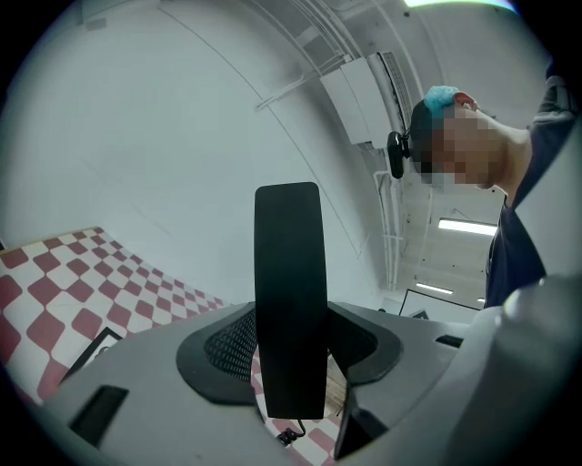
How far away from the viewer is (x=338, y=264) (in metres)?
1.847

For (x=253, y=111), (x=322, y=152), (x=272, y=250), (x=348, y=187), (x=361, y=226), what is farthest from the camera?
(x=361, y=226)

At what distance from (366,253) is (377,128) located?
2.133 meters

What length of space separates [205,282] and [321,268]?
93.6 cm

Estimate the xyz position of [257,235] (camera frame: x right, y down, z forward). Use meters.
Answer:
(-0.022, 0.001, 0.096)

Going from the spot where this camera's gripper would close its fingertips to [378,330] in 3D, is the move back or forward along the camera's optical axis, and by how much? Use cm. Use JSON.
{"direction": "back", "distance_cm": 6.2}

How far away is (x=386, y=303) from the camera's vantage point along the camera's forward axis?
3.805 metres

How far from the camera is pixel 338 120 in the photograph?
150.1 cm

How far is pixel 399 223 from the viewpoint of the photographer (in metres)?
1.890

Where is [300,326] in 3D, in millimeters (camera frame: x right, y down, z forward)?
(8, 64, 84)

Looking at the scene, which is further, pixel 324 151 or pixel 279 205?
pixel 324 151

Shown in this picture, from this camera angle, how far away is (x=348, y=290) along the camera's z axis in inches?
88.32

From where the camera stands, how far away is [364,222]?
2229 mm

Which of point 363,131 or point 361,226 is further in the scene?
point 361,226

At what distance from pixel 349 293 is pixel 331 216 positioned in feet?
5.253

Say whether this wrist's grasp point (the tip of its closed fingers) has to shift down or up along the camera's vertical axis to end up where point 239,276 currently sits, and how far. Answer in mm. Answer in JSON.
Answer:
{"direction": "down", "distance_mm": 252}

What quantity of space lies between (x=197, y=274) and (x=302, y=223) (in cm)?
91.2

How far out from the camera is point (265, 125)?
0.902 meters

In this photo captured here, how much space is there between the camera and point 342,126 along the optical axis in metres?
1.559

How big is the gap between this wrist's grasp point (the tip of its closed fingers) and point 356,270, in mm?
2621

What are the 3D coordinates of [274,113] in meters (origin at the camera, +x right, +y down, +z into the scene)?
(-0.125, -1.008, 0.927)

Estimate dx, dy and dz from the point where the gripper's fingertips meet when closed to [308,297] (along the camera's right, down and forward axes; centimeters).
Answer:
(0.5, -1.0, -2.1)

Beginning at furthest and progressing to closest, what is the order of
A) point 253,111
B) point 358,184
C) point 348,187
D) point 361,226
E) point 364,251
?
1. point 364,251
2. point 361,226
3. point 358,184
4. point 348,187
5. point 253,111

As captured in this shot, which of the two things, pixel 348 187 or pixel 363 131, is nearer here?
pixel 363 131

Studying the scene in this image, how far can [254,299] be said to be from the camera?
103.4 centimetres

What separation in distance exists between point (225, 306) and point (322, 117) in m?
2.062

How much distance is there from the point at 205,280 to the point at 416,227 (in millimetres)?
4004
